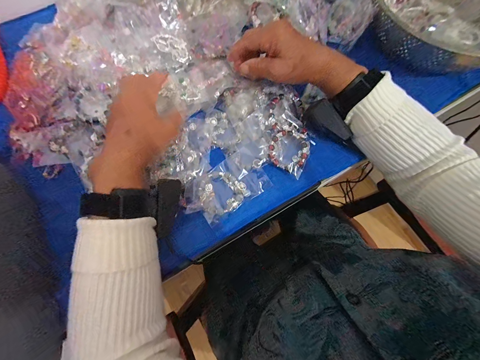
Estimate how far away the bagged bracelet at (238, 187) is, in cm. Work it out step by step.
Edge pixels: (201, 203), (263, 162)
Actual size ≈ 10.7 cm
Size in the image = √((263 − 201)² + (203 − 162)²) = 74 px
Focal length ≈ 210 px
Depth = focal length × actual size / size in the image = 210 × 10.7 / 74 = 30.4 cm
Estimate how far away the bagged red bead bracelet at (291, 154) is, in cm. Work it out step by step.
Edge pixels: (297, 130), (297, 178)
Actual size ≈ 7.2 cm
Size in the image = 178 − 130 = 48 px
Depth = focal length × actual size / size in the image = 210 × 7.2 / 48 = 31.5 cm
